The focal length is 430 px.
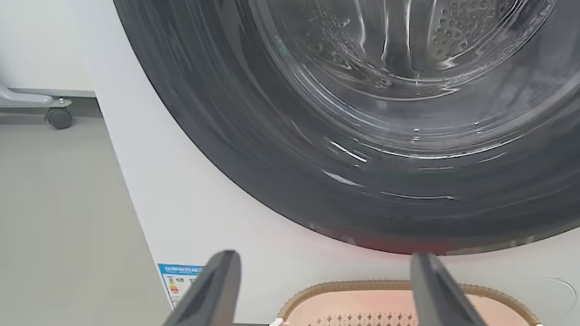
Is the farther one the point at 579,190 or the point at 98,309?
the point at 98,309

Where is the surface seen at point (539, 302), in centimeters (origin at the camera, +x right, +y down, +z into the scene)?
(31.2, 17.2, 48.8)

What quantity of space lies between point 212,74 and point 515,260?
376 mm

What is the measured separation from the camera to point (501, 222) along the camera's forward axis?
1.259ft

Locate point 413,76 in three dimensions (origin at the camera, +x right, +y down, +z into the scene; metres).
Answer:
(0.117, -0.081, 0.408)

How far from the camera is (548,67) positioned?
0.365 meters

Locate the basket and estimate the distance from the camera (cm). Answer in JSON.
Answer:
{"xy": [334, 315], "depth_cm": 48.1}

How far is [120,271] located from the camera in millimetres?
712

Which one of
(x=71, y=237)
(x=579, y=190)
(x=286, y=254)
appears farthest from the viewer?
(x=71, y=237)

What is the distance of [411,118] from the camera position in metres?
0.417

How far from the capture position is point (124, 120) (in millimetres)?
436

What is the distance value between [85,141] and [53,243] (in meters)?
0.395

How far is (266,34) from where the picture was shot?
39.1cm

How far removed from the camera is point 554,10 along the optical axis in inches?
13.69

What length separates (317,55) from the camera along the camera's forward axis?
0.407m

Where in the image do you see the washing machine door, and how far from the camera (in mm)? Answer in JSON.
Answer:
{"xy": [195, 105], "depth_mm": 384}

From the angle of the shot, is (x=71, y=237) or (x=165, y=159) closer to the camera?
(x=165, y=159)

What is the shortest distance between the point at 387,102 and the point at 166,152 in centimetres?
22.3

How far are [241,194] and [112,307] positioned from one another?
339mm
